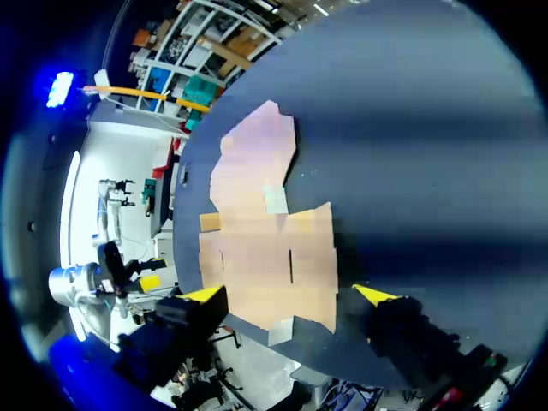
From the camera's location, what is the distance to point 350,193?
18.4 cm

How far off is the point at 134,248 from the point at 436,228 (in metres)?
3.372

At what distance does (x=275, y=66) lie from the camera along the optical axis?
29.4 cm

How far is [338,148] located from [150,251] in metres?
3.255

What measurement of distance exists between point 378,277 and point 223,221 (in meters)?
0.309

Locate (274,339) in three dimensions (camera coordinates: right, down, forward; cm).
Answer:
(-1.6, 15.9, 20.0)

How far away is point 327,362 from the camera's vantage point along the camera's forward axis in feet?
0.594

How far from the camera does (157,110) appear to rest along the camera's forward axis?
2228 millimetres

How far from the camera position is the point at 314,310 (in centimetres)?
20.1

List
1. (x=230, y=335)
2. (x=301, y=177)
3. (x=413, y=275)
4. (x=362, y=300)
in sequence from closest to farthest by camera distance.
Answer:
(x=362, y=300)
(x=413, y=275)
(x=301, y=177)
(x=230, y=335)

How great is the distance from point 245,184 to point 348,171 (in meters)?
0.192

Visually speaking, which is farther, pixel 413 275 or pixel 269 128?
pixel 269 128

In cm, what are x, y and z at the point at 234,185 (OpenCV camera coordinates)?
(-10.4, -6.8, 34.1)

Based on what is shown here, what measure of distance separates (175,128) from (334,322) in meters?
3.871

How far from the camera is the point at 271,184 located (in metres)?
0.265

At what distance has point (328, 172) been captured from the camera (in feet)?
0.667

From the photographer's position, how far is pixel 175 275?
2485 millimetres

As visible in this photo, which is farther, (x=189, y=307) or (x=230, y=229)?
(x=230, y=229)

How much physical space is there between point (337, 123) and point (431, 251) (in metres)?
0.179

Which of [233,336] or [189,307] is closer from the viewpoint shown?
[189,307]

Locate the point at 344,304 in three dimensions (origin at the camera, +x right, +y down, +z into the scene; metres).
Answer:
(0.065, 0.095, 0.178)

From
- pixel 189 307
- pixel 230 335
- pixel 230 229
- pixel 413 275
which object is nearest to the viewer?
pixel 189 307

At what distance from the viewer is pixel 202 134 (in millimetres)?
545
